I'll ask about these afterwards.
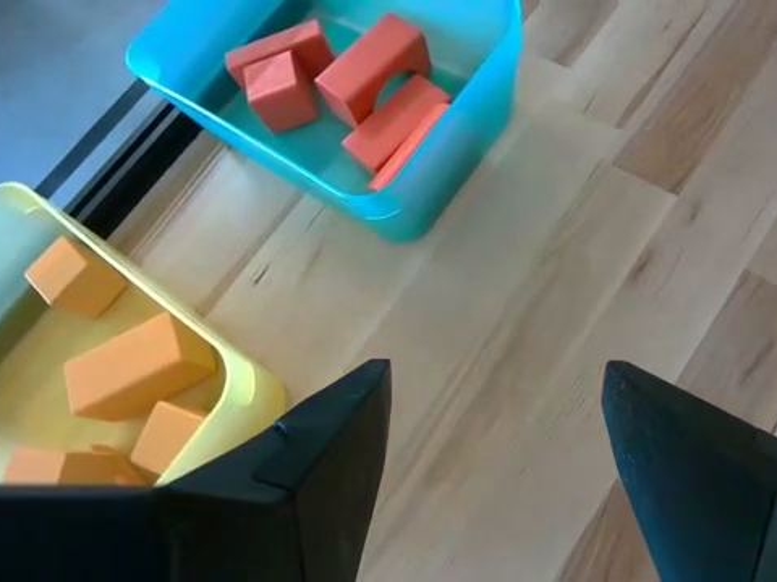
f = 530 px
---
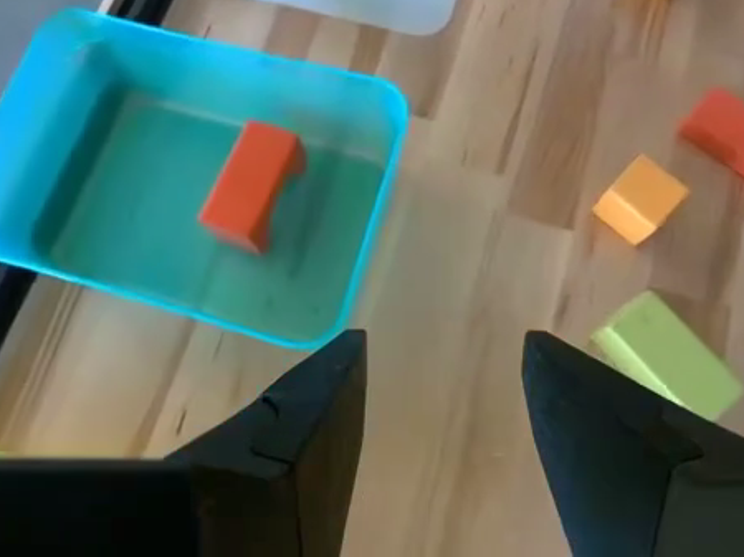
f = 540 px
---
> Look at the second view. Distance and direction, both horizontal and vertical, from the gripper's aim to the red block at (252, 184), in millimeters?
87 mm left and 2 mm up
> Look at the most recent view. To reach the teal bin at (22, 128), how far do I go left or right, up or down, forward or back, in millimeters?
196 mm left, 30 mm up and 166 mm forward
